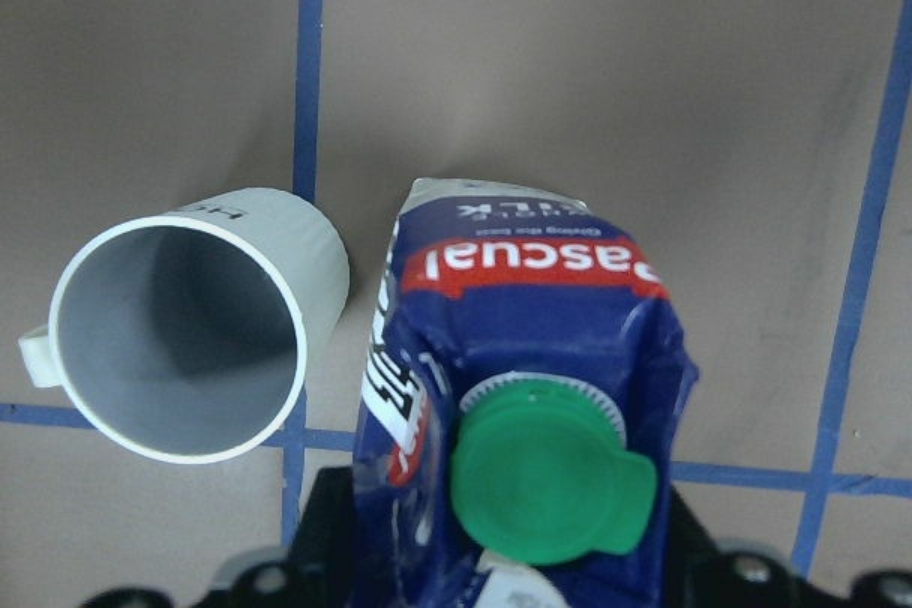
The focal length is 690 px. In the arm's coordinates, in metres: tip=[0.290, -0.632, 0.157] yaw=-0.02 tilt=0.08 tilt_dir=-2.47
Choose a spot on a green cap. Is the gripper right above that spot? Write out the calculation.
Green cap: at (552, 481)
Spot straight below the gripper: (487, 503)
Offset right in the image ≈ 0.010 m
Offset up in the image ≈ 0.026 m
Image right, in the arm's axes = (cos(yaw), sin(yaw)) = (cos(-0.02), sin(-0.02)) = (1.000, -0.020)
Image up, in the arm's axes = (-sin(yaw), cos(yaw)) = (0.020, 1.000)
Move = offset right × image right + offset up × image up = 0.010 × (1.000, -0.020) + 0.026 × (0.020, 1.000) = (0.011, 0.026) m
Target = tip + move = (0.290, -0.632) + (0.011, 0.026) = (0.301, -0.606) m
Distance to move = √(0.011² + 0.026²) = 0.028 m
Lined up (within 0.02 m)? 0.028 ≥ 0.02, so no
